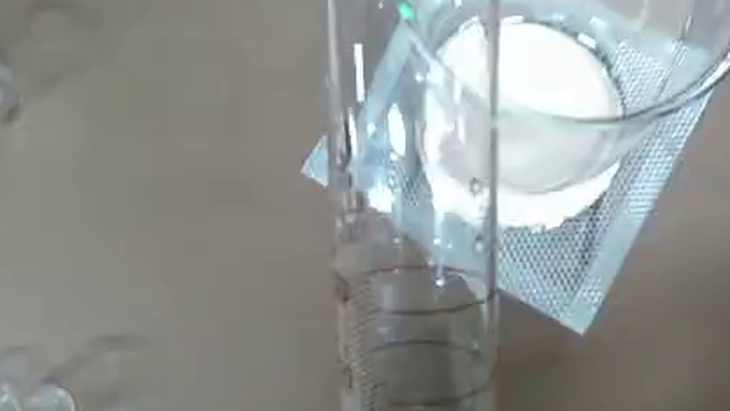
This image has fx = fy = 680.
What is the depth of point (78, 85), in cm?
40.3
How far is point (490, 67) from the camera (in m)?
0.112
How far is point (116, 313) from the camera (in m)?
0.394
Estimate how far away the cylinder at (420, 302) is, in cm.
12.1
